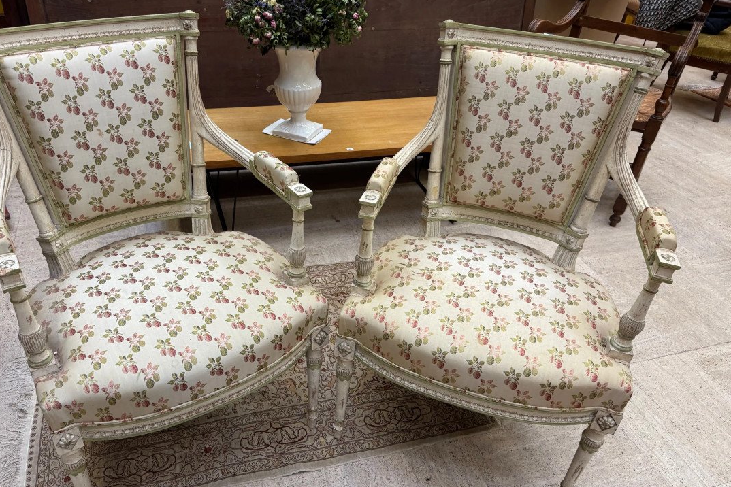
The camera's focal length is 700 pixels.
Let's figure out how wide the white ceramic urn vase at pixel <297, 92> is. Give it in centimetres. -> My estimate is 12 cm.
Depth-wise, the floral upholstered seat cushion at pixel <165, 325> or the oriental runner rug at pixel <246, 436>: which comes first? -> Should be the floral upholstered seat cushion.
Which object is longer along its longest side, the floral upholstered seat cushion at pixel <165, 325> or the white ceramic urn vase at pixel <297, 92>? -> The floral upholstered seat cushion, at its longest.
How far is the white ceramic urn vase at pixel <297, 92> from the oriental runner rug at pixel <246, 436> (centimetres)? -> Best guess: 90 cm.
i need the depth for the white ceramic urn vase at pixel <297, 92>
Give it in centimetres. -> Close to 183 cm.
